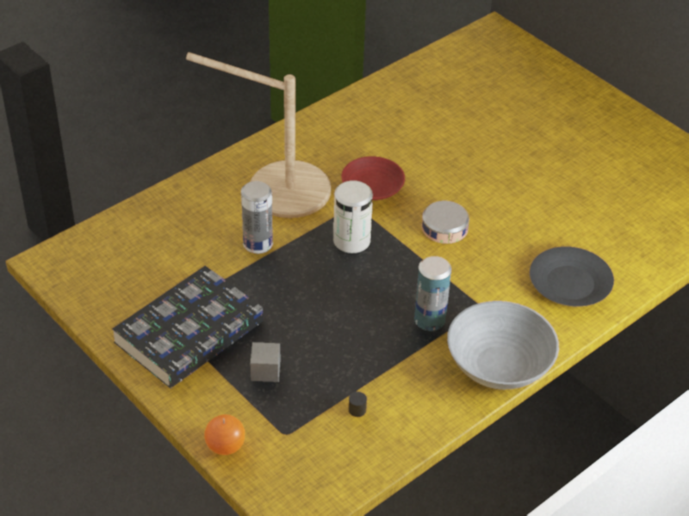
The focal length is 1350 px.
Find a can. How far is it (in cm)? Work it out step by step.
Position in the image: (352, 217)
Edges: (351, 252), (353, 181)
Span in pixels = sqrt((353 - 351)^2 + (252 - 181)^2) = 71 px
Actual span ≈ 13.1 cm
Depth = focal length * actual span / span in pixels = 1350 * 13.1 / 71 = 249.1 cm
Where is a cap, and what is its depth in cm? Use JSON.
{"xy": [357, 404], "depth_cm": 213.8}
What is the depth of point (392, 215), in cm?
249.8
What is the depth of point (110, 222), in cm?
246.6
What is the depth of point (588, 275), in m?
2.393
